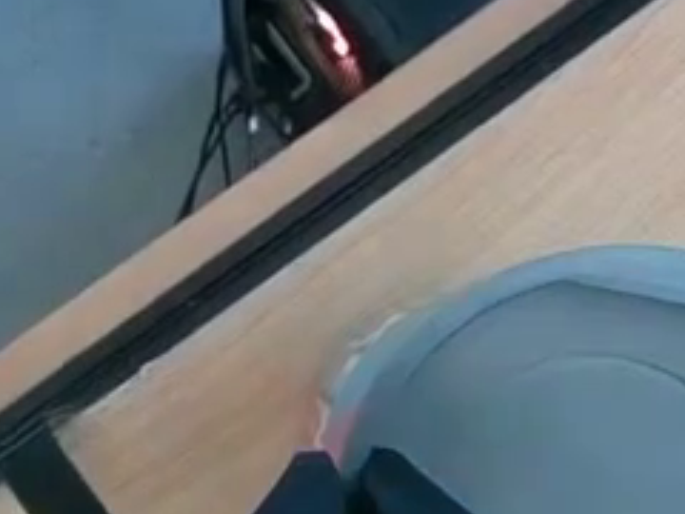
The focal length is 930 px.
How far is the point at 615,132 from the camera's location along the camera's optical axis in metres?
0.180

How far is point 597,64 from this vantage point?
180 mm

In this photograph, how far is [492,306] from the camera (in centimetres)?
11.9

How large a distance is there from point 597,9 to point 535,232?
2.06 inches

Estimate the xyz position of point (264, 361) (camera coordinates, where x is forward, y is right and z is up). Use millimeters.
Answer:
(168, -15, -19)

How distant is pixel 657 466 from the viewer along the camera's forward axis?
124 mm

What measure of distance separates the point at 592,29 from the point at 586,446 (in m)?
0.099

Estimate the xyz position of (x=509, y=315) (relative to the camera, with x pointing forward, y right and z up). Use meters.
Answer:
(0.121, 0.021, -0.008)

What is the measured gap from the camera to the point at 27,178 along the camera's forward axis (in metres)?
0.916

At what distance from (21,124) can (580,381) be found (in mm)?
885

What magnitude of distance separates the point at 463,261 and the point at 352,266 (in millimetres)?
21

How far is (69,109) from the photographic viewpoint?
0.922 meters

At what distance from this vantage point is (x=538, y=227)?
0.581 feet

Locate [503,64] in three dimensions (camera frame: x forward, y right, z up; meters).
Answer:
(0.200, 0.033, 0.040)

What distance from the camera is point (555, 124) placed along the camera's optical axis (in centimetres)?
17.8

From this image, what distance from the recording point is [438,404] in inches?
4.70

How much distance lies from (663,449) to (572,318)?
22mm
